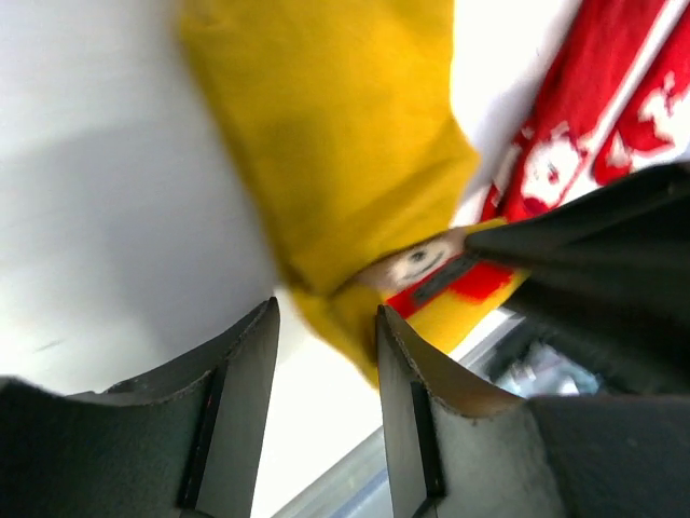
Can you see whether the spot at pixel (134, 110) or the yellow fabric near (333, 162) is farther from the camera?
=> The yellow fabric near (333, 162) is further.
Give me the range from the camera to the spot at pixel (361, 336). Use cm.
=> That's 15.1 centimetres.
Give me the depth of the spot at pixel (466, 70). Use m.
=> It's roughly 0.159 metres from the lens.
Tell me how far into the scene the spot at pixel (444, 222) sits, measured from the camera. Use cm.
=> It's roughly 17.0 centimetres from the lens.
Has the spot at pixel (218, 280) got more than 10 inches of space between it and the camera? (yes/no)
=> No.
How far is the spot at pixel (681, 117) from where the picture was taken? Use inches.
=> It's roughly 12.7 inches from the lens.
